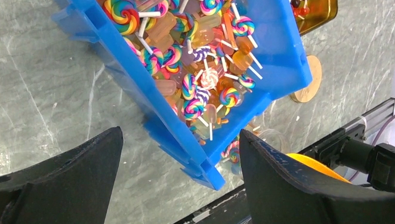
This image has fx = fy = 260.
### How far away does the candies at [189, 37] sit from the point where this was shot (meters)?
Estimated at 0.23 m.

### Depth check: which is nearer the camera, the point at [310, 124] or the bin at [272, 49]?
The bin at [272, 49] is closest.

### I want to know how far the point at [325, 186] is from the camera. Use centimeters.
The depth is 7 cm.

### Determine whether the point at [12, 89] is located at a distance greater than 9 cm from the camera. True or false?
true

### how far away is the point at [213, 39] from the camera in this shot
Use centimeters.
The depth is 26 cm.

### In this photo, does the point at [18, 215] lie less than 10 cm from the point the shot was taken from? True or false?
true

